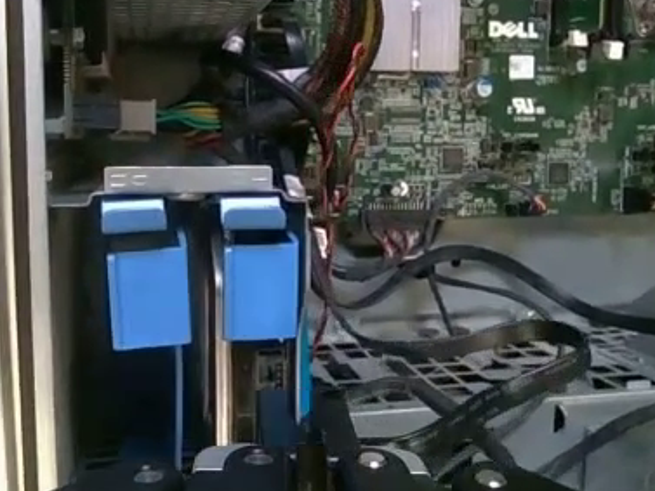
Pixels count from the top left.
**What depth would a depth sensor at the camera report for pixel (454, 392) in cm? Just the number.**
29.0

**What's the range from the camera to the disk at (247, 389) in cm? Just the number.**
19.3

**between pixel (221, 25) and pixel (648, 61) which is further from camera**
pixel (648, 61)

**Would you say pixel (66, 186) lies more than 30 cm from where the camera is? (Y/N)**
N

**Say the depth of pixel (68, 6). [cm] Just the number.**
17.6

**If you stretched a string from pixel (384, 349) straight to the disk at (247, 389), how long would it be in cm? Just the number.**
14.1

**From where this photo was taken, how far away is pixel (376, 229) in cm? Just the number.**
33.4

